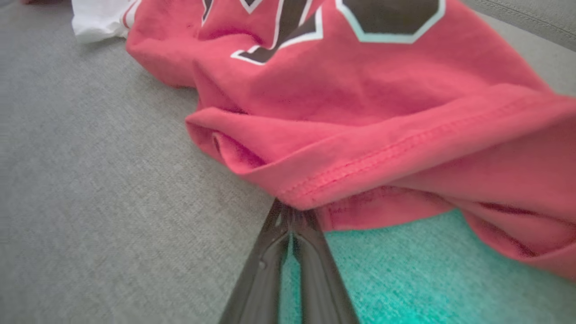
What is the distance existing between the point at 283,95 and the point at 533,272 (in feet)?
0.423

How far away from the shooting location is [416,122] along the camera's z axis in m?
0.075

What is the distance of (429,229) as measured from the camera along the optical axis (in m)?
0.098

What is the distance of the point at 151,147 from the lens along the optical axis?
0.128m

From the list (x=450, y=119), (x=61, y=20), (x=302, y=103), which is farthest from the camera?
(x=61, y=20)

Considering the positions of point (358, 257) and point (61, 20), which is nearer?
point (358, 257)

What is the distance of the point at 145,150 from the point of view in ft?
0.418

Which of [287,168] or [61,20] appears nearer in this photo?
[287,168]

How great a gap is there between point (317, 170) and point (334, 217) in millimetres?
29

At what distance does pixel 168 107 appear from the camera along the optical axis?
0.463 feet

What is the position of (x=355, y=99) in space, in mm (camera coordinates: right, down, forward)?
(28, -34, 92)

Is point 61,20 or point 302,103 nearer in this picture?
point 302,103

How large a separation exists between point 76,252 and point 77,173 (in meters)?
0.049

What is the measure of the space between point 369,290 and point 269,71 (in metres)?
0.097

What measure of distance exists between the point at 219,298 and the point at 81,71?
204mm

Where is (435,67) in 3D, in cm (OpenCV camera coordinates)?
(5.9, -4.6, 8.7)

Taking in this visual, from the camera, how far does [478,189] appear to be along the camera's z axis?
77mm

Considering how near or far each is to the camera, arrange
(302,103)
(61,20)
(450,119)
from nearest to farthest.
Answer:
(450,119)
(302,103)
(61,20)

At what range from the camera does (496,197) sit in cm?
7.6

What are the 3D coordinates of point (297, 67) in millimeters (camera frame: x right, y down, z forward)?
(3, -44, 86)

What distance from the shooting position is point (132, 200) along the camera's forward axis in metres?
0.115

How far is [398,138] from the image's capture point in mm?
74

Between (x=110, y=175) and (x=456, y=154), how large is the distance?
0.538 feet
